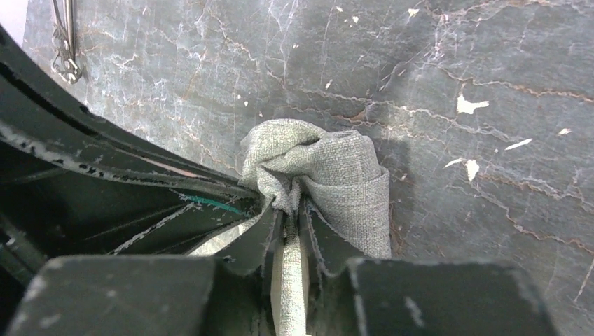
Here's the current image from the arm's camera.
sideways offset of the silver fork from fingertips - Left: 0.234 m.
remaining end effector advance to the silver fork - 0.192 m.
